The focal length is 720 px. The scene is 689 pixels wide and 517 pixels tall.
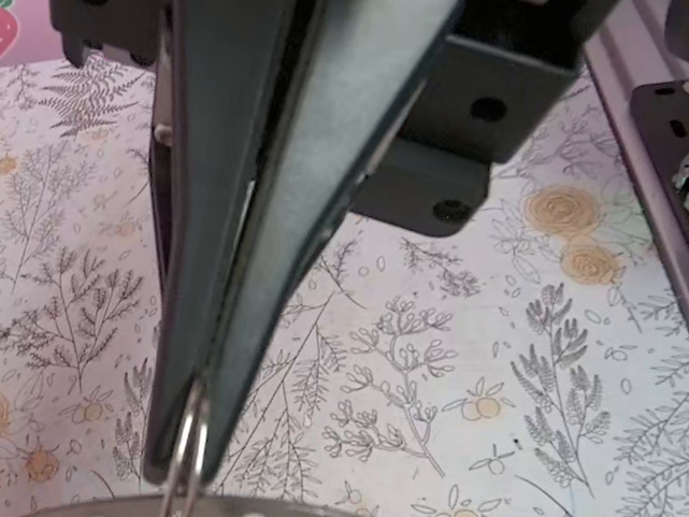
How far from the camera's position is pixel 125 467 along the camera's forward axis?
361mm

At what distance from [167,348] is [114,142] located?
0.49 meters

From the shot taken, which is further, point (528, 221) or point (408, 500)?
point (528, 221)

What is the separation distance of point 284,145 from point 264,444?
284mm

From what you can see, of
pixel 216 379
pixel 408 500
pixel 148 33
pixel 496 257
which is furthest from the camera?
pixel 496 257

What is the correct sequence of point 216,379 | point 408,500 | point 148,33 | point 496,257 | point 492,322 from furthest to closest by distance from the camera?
point 496,257 > point 492,322 > point 408,500 > point 148,33 > point 216,379

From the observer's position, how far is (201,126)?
0.10 metres

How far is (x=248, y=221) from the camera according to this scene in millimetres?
106

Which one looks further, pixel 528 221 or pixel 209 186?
pixel 528 221

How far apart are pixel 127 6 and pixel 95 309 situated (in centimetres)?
32.5

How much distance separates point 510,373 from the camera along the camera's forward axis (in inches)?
15.47

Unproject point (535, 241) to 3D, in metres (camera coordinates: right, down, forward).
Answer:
(0.101, -0.009, 0.451)

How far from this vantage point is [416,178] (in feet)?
0.53

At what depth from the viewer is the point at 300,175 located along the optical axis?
0.11 m

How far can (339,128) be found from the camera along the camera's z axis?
10.9 centimetres

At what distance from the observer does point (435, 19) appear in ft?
0.38

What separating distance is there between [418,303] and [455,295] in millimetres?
20

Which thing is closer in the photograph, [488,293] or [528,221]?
[488,293]

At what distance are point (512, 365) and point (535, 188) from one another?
126 millimetres

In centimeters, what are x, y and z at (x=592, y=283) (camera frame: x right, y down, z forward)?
(12.3, 1.2, 42.8)

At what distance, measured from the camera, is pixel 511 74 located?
0.15 m

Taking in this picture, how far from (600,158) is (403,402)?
20.5 centimetres

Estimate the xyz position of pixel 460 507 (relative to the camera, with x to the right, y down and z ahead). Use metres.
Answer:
(0.047, 0.103, 0.347)
